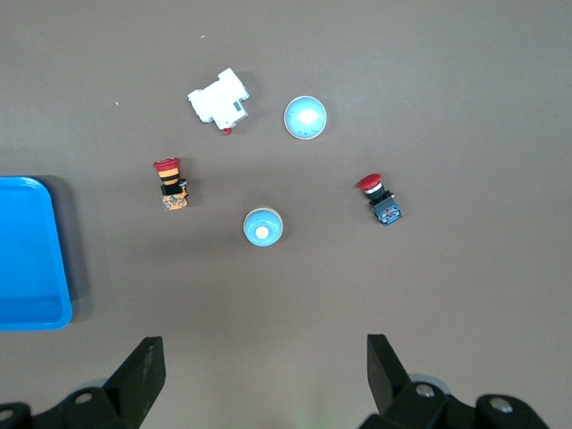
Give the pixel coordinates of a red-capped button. (382, 199)
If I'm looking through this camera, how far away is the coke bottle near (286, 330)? This photo doesn't show any coke bottle.
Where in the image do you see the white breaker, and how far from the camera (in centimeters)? (219, 99), 49.5 centimeters
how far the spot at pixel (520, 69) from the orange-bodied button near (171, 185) 55.6 centimeters or so.
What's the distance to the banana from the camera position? The camera can't see the banana from here.
